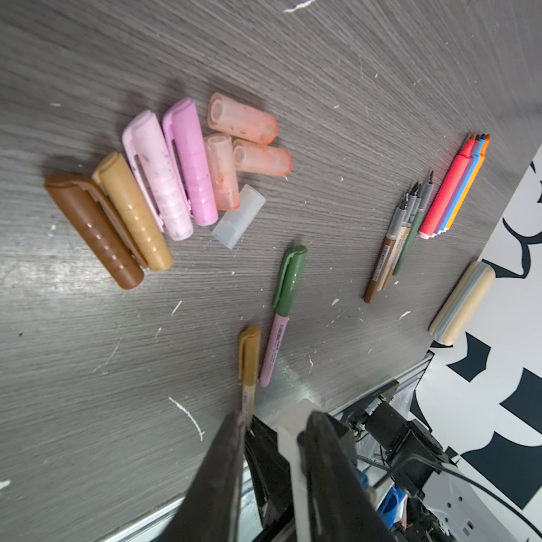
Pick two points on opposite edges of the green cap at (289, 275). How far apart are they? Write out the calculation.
Actual span ≈ 5.8 cm
Edge pixels: (279, 315), (298, 245)
Span in pixels = √((298 - 279)² + (315 - 245)²) = 73 px
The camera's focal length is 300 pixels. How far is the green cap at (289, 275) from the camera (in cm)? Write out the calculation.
Depth = focal length · actual span / span in pixels = 300 · 5.8 / 73 = 23.8 cm
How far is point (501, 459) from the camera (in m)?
0.69
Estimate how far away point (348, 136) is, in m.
0.23
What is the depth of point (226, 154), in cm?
15.5
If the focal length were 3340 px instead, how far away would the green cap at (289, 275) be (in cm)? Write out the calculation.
Depth = focal length · actual span / span in pixels = 3340 · 5.8 / 73 = 265.4 cm
